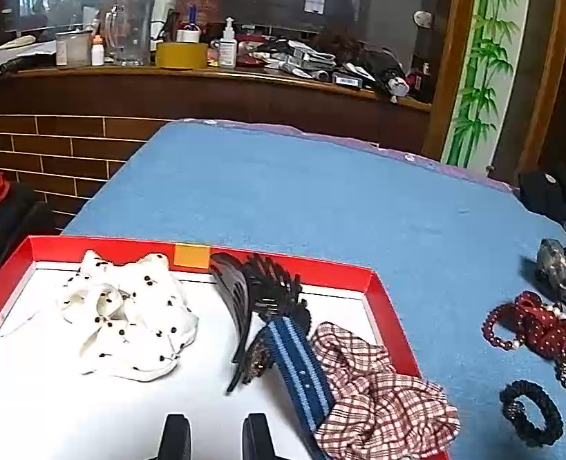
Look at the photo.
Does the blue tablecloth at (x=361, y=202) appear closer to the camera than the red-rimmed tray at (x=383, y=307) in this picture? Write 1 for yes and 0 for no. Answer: 0
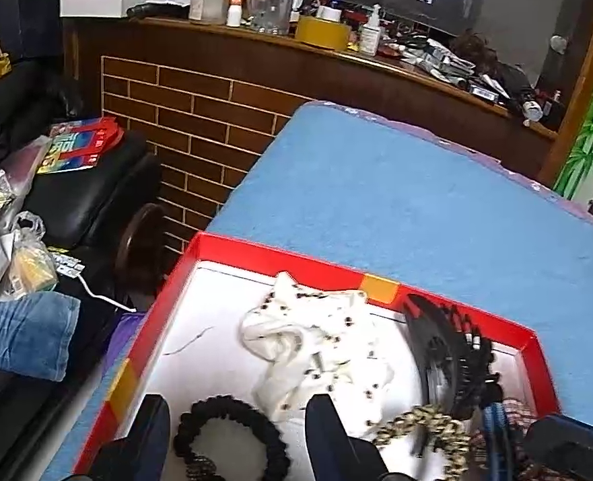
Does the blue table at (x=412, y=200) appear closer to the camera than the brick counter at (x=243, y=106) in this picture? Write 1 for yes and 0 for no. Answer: 1
